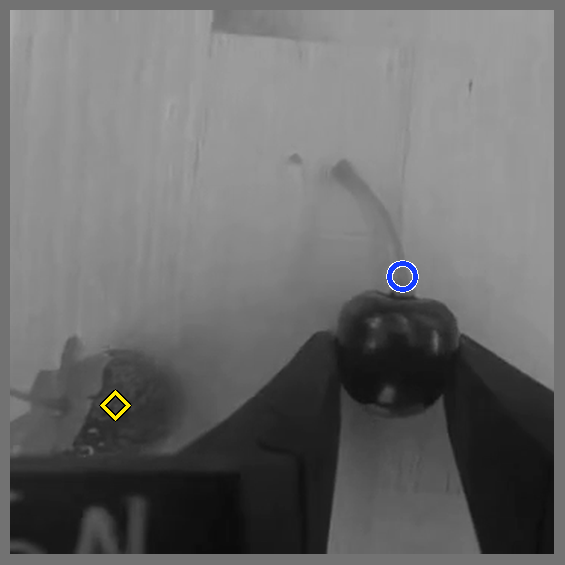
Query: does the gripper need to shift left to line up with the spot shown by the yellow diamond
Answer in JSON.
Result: {"answer": true}
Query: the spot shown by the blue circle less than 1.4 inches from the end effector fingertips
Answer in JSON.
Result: {"answer": true}
